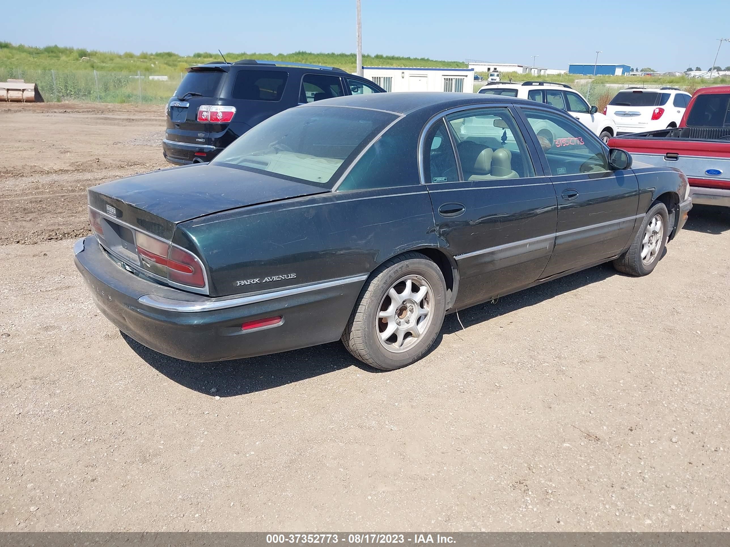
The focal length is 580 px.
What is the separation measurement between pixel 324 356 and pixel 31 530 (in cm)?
197

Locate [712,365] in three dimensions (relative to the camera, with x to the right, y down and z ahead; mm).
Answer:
(2355, 621, 3945)

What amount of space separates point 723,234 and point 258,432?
6.98 m

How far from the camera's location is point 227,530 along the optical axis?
2438 mm

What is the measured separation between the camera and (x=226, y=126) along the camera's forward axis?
773cm

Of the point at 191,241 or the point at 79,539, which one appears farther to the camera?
the point at 191,241

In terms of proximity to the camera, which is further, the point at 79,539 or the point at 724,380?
the point at 724,380

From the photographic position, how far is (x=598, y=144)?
4984 mm

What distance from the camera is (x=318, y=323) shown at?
3289 mm

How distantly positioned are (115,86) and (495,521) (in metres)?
35.9

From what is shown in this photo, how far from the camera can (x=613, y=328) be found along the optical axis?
4504mm

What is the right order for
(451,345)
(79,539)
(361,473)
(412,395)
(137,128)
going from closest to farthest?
(79,539) → (361,473) → (412,395) → (451,345) → (137,128)

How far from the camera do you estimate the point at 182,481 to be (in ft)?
8.93

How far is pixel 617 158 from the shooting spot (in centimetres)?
488

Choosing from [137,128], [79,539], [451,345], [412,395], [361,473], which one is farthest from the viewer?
[137,128]

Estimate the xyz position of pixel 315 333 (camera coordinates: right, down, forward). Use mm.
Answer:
(-283, 342, 3312)

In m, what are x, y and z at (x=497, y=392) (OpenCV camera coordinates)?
(0.80, 0.72, 3.53)

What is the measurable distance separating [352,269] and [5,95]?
30.3 metres

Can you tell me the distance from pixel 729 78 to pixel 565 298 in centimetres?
7360

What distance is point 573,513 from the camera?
2578 mm

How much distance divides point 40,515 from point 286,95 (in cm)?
698

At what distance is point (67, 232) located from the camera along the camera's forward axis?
6531 mm

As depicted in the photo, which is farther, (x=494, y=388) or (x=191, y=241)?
(x=494, y=388)
